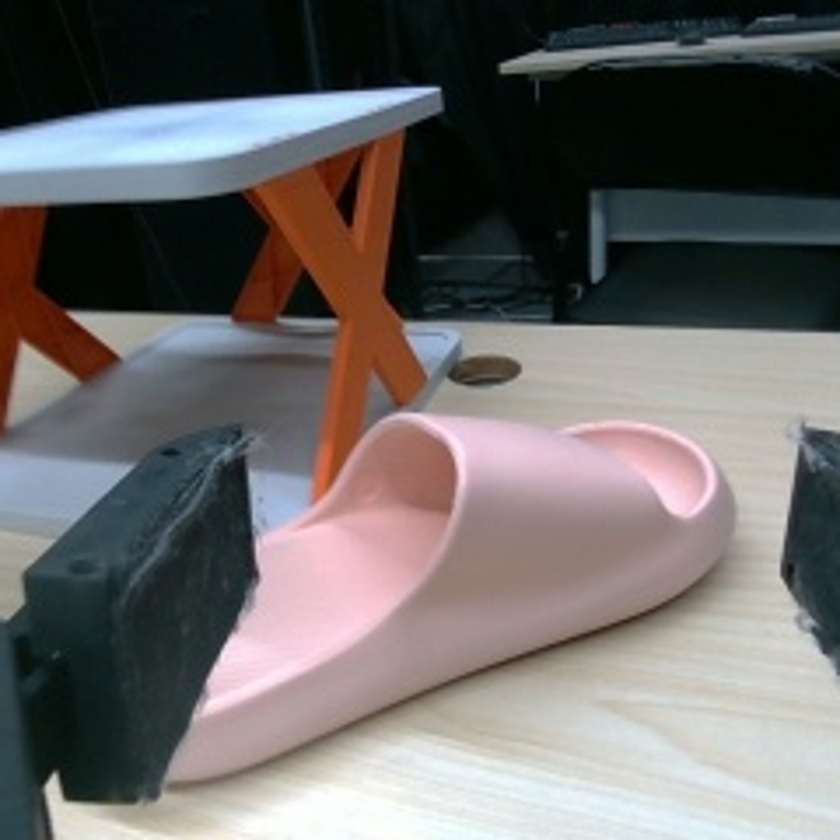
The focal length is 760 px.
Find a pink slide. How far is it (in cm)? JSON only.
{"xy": [498, 533], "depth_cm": 25.2}
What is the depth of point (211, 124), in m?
0.37
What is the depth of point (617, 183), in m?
1.16
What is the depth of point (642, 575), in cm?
27.9
